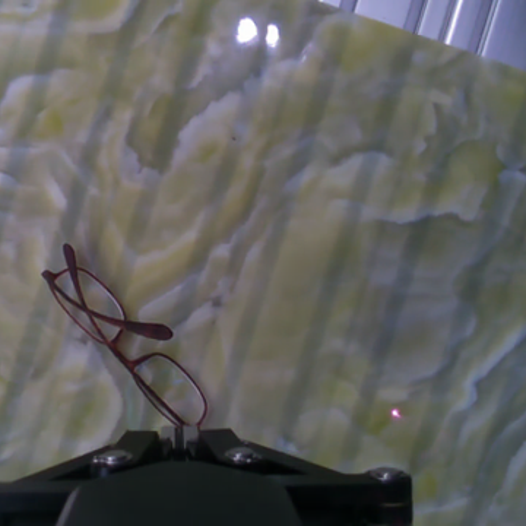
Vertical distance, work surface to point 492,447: 0 cm
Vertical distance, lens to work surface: 39 cm
